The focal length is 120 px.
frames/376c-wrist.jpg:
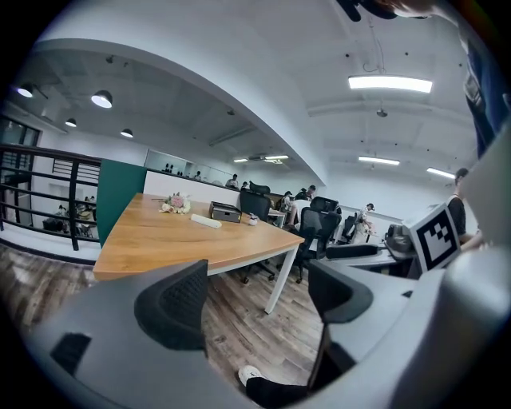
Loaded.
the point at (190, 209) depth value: 0.84 m.
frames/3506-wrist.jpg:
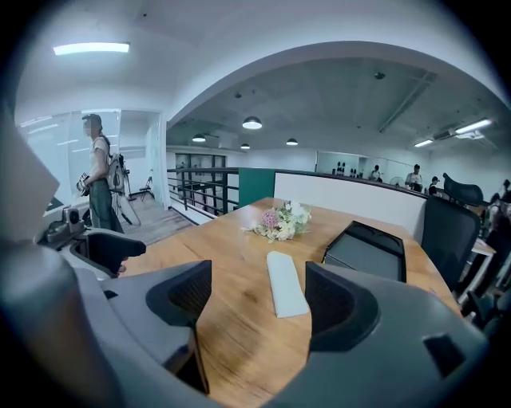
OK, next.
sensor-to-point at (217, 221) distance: 0.55 m.
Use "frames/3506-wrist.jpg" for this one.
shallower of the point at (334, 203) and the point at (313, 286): The point at (313, 286).
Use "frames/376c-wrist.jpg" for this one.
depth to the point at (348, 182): 4.15 m.
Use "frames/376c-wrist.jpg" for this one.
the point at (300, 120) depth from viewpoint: 2.45 m.
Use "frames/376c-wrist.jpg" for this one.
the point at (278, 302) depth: 1.00 m.
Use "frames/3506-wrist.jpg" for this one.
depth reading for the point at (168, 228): 1.82 m.
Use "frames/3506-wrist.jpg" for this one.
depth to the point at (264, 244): 0.40 m.
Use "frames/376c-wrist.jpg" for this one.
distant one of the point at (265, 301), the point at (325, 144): The point at (325, 144).
